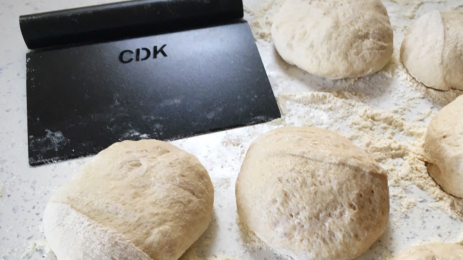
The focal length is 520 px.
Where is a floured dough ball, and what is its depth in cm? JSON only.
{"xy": [129, 214], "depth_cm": 25.3}
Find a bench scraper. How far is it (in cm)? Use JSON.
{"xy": [141, 72], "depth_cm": 34.7}
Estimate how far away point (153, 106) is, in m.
0.331
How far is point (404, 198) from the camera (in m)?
0.302
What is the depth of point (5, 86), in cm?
34.2
